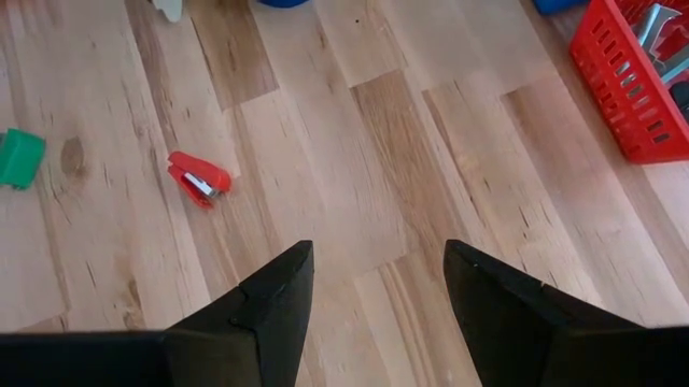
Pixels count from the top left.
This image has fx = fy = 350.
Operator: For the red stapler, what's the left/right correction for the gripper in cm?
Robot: Left: 10.2 centimetres
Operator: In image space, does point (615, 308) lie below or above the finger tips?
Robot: Below
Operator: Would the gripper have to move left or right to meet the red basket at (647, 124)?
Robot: Right
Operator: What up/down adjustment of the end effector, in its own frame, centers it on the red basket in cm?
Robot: Up: 2.7 centimetres
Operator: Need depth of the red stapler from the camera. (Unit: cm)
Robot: 21.9 centimetres
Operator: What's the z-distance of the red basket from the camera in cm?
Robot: 18.7 centimetres
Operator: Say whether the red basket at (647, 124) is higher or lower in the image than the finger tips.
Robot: Higher
